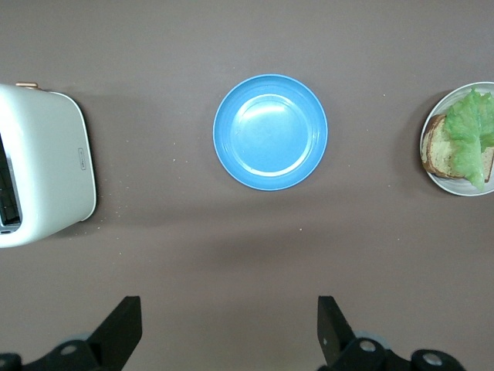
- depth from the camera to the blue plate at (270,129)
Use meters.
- 0.531 meters
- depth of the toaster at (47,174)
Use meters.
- 0.417 meters
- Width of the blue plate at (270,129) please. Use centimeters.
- 19.8 centimeters
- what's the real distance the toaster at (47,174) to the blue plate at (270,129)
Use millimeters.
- 351 millimeters
